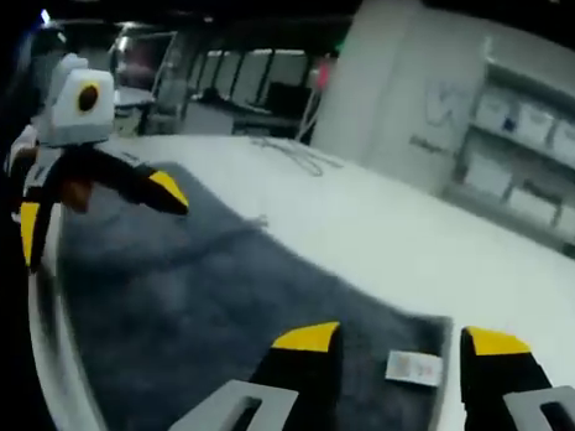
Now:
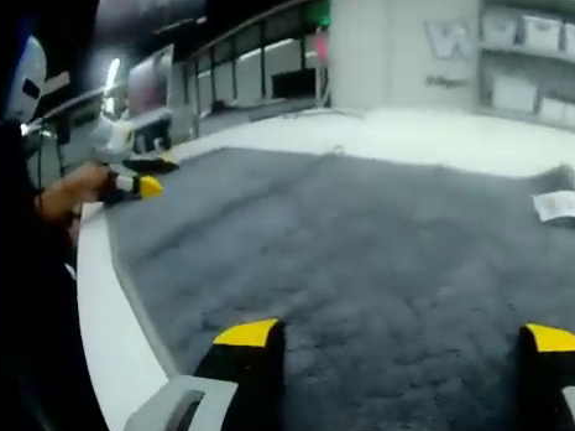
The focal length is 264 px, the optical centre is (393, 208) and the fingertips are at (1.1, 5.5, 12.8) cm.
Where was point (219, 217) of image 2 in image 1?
[134, 269]
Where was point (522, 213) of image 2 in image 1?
[374, 360]
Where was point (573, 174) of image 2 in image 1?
[450, 330]
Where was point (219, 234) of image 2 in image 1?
[130, 289]
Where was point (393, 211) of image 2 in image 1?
[262, 322]
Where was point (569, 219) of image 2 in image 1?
[413, 384]
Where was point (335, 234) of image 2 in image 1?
[207, 332]
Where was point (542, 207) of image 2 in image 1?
[392, 365]
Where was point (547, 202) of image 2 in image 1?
[399, 361]
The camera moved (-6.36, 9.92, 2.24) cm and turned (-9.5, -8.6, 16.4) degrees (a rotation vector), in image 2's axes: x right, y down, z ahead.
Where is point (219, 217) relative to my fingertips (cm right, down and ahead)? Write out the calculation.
Same point in image 1: (134, 269)
Lens distortion: too large to triangulate
Depth ≈ 22.0 cm
Right of the camera ≈ -17.2 cm
Down from the camera ≈ 0.9 cm
From the fingertips = (right, down, depth) - fingertips = (-17.2, 0.9, 22.0) - (1.1, 5.5, 12.8) = (-18.3, -4.6, 9.2) cm
Would the fingertips close on that exact spot? no
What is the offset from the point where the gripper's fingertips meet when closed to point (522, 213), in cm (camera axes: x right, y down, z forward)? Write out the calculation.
Same point in image 1: (374, 360)
Lens distortion: too large to triangulate
Depth ≈ 21.7 cm
Right of the camera ≈ 11.6 cm
Down from the camera ≈ 0.5 cm
From the fingertips = (right, down, depth) - fingertips = (11.6, 0.5, 21.7) - (1.1, 5.5, 12.8) = (10.5, -5.0, 8.9) cm
Would the fingertips close on that exact spot? no
